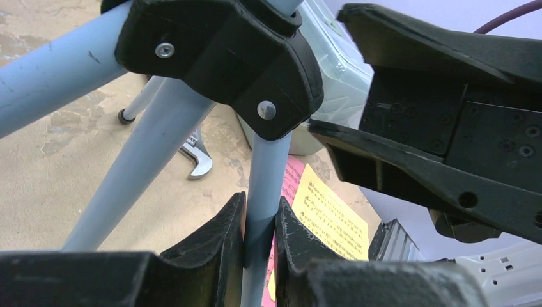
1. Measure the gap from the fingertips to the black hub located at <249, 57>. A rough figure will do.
9 centimetres.
